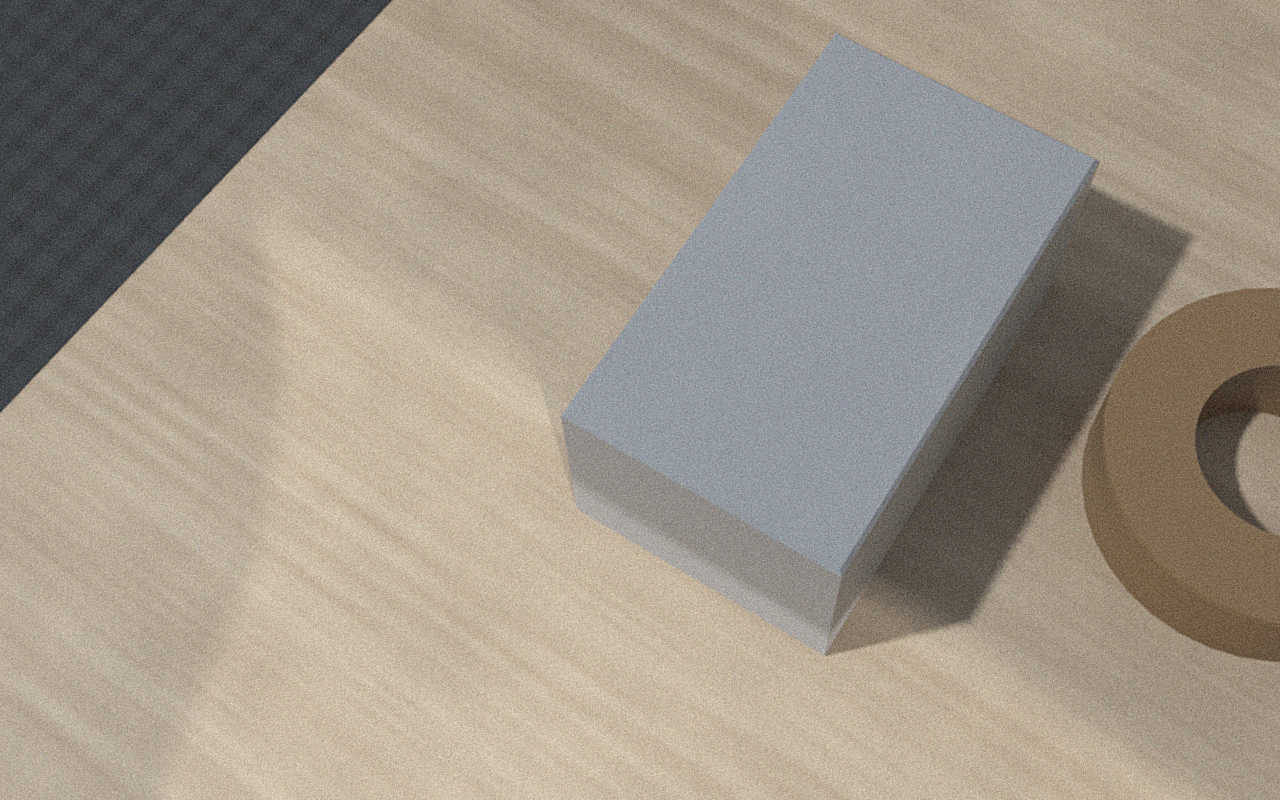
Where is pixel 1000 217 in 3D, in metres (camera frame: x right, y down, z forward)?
(0.060, -0.030, 0.287)

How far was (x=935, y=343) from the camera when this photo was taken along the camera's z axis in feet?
0.909

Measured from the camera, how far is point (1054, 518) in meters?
0.308

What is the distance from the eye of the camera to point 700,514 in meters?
0.275

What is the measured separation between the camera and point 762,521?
265mm

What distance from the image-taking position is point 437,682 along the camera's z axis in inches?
11.76

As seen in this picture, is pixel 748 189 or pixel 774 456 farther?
pixel 748 189

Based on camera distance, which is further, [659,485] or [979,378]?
[979,378]

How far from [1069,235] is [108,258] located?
41.60 inches

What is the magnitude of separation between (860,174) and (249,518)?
12.5cm

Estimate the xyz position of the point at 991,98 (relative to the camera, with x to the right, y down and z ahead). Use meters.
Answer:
(0.071, -0.060, 0.347)

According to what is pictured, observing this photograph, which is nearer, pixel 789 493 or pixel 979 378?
pixel 789 493

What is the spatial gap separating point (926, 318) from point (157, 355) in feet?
0.479

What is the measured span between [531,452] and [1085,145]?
4.95 inches

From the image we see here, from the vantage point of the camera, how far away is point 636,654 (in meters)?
0.300

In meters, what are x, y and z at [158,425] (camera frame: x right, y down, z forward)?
(-0.090, 0.005, 0.321)

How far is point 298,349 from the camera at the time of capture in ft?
1.074

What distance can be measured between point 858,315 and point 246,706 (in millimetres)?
124

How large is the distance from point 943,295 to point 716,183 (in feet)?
0.240

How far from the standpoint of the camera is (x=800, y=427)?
10.69 inches

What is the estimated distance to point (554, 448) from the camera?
1.040 ft
